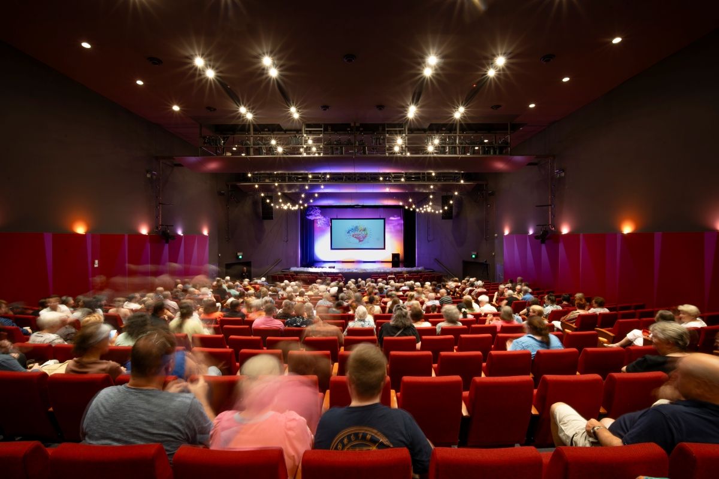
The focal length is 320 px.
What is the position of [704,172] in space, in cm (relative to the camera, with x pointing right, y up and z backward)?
(763, 149, -716)

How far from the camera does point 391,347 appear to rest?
13.4ft

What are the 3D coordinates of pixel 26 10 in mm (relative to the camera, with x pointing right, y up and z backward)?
(-6297, 4336, -6125)

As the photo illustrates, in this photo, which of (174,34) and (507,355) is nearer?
(507,355)

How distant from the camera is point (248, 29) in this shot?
6.72 metres

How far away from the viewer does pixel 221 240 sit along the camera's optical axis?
17.7 meters

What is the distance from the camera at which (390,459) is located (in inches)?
50.3

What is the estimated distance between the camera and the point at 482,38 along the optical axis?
22.8 ft

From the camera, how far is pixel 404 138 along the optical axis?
12969 mm

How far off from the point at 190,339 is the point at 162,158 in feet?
35.9

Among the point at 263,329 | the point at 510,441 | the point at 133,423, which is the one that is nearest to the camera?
the point at 133,423

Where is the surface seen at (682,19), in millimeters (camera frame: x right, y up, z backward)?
(6365, 4344, -6387)

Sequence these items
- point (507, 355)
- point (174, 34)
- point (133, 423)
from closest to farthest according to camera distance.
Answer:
point (133, 423) < point (507, 355) < point (174, 34)

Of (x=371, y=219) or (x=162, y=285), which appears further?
(x=371, y=219)

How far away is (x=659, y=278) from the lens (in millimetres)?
8172

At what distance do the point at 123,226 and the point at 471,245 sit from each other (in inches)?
687

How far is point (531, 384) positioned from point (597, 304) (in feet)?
17.9

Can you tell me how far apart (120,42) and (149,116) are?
509 cm

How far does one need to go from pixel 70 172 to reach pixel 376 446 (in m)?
11.3

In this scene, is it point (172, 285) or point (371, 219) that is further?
point (371, 219)

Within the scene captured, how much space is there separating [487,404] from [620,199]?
10.0 meters

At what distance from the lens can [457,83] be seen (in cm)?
912

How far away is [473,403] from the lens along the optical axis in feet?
8.20
